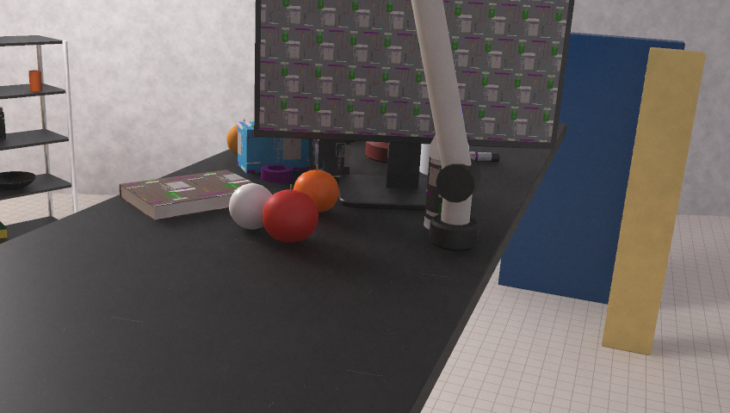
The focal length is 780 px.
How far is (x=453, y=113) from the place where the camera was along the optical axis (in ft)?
3.454

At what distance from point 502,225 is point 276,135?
1.315ft

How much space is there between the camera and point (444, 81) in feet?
3.420

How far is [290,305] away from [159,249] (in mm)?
246

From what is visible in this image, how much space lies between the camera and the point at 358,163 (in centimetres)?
153.4

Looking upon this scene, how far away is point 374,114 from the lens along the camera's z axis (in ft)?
4.238

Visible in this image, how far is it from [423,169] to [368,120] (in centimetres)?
22.9

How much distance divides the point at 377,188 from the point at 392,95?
0.533 ft

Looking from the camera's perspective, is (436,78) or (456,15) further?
(456,15)

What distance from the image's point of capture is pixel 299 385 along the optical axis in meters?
0.727

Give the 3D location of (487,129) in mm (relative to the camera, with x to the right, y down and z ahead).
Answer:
(207, -130, 1307)

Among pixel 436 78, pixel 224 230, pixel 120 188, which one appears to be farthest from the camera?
pixel 120 188

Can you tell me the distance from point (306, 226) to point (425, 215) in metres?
0.211

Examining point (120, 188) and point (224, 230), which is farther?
point (120, 188)

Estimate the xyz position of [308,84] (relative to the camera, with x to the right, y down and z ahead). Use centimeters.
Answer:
(-9.3, -20.0, 127.2)

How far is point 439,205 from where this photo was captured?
1.154 meters

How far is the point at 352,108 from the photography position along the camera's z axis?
1287mm

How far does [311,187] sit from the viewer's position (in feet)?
3.887

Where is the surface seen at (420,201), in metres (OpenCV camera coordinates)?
(0.091, -0.008, 1.274)

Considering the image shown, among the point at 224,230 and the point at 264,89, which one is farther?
the point at 264,89

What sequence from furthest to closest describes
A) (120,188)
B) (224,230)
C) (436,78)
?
(120,188) → (224,230) → (436,78)

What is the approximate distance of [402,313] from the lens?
2.916 ft

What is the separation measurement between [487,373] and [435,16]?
1.776m
